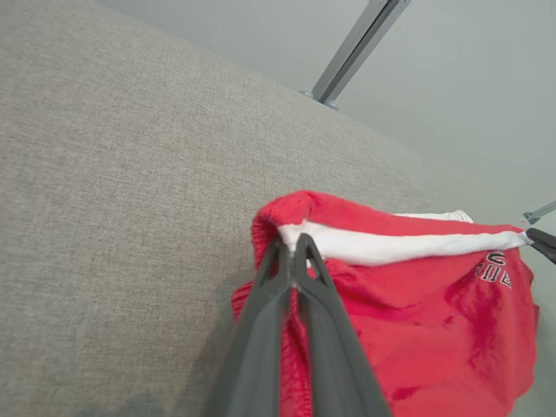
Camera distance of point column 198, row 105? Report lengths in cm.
20.6 cm
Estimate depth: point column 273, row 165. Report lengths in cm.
21.0 cm
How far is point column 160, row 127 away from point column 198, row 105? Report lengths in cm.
3.9 cm
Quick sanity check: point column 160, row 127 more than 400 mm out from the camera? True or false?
false
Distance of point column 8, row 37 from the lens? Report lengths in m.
0.163 m
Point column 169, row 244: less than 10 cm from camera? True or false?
false
